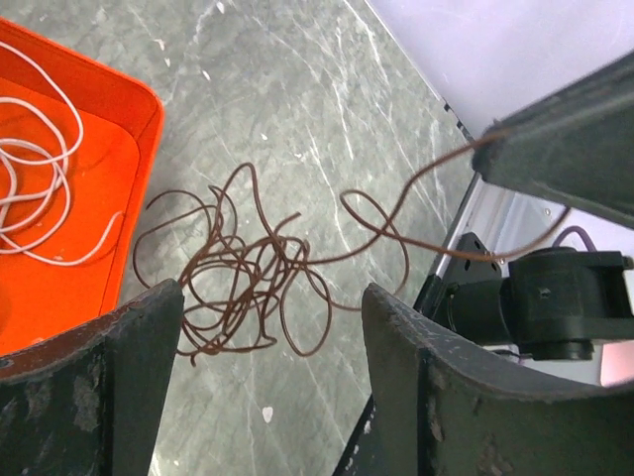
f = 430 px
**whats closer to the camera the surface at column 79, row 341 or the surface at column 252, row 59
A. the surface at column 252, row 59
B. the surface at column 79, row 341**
B

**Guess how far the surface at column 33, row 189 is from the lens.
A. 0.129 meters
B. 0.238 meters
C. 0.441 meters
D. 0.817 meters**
B

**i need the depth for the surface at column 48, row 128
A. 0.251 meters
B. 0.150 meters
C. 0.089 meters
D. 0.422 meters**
A

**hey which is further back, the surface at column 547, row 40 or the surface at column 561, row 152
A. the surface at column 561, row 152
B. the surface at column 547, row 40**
B

